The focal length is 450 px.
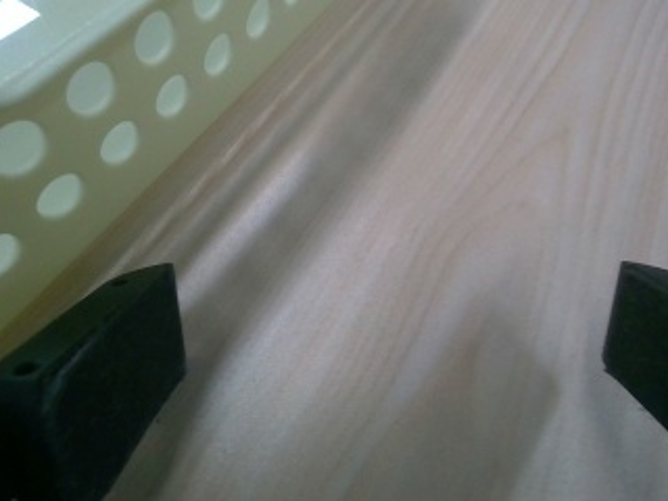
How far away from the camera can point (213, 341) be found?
101 millimetres

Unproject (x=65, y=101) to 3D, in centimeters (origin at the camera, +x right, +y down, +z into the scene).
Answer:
(-4.3, -2.4, 7.3)

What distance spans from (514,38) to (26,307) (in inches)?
6.11

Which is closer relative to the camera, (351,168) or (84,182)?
(84,182)

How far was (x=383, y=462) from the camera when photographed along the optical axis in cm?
9.4

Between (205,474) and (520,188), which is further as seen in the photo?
(520,188)

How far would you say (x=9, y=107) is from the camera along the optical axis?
0.065 m

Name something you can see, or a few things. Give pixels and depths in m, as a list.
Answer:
- basket wall (32,157): 0.073 m

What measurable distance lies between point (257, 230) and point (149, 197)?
2.8 centimetres

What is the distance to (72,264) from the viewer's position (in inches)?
3.55

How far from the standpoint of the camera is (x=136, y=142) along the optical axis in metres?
0.094

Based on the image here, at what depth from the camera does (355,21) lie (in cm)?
14.4

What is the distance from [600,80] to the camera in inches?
5.70

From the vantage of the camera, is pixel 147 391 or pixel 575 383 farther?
pixel 575 383

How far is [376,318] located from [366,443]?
2.7 centimetres

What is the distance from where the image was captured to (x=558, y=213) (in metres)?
0.123

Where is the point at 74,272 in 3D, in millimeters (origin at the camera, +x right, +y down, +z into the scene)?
(-51, 4, 91)

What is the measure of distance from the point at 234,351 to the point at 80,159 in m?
0.049
